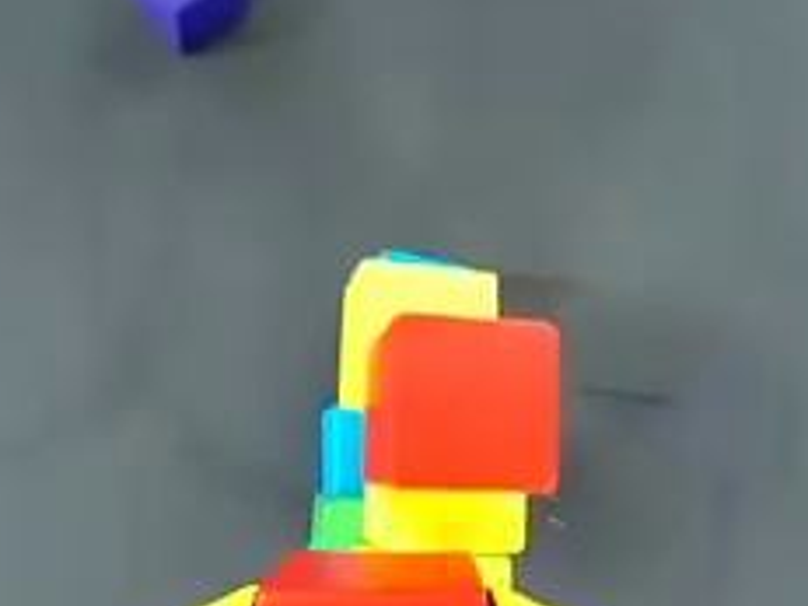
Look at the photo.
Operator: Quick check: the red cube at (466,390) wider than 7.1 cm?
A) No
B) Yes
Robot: A) No
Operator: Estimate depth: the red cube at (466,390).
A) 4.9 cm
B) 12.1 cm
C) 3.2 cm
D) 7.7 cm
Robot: B) 12.1 cm
